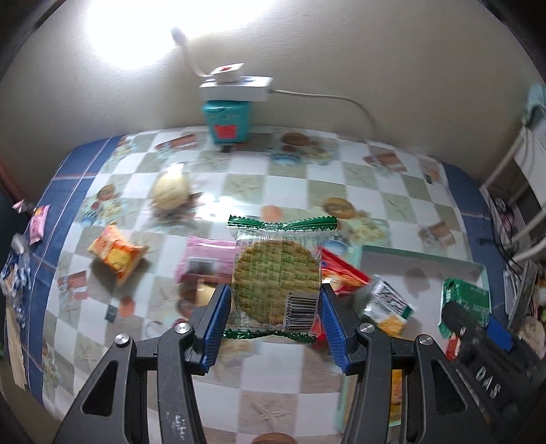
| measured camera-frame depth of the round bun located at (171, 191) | 0.270 m |
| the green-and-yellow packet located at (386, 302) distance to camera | 0.212 m |
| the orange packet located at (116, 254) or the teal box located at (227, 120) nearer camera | the orange packet |
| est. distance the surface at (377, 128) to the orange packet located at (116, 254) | 0.536 m |
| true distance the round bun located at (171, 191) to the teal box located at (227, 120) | 0.161 m |
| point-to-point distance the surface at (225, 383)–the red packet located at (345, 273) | 0.187 m |
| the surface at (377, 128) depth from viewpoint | 0.380 m |
